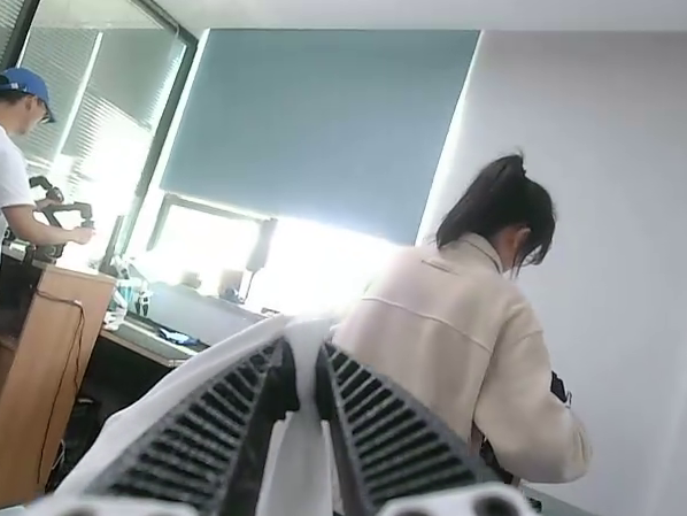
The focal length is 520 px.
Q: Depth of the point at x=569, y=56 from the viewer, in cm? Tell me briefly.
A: Measured from the camera, the point at x=569, y=56 is 193.5 centimetres away.
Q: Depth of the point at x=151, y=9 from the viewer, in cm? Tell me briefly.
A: Measured from the camera, the point at x=151, y=9 is 264.9 centimetres away.
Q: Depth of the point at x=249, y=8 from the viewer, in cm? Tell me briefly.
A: Measured from the camera, the point at x=249, y=8 is 250.0 centimetres away.
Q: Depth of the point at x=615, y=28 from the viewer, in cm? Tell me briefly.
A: Measured from the camera, the point at x=615, y=28 is 185.0 centimetres away.
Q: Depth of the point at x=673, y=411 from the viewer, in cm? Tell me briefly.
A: Measured from the camera, the point at x=673, y=411 is 156.5 centimetres away.
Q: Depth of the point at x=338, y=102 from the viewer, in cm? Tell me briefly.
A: Measured from the camera, the point at x=338, y=102 is 238.7 centimetres away.
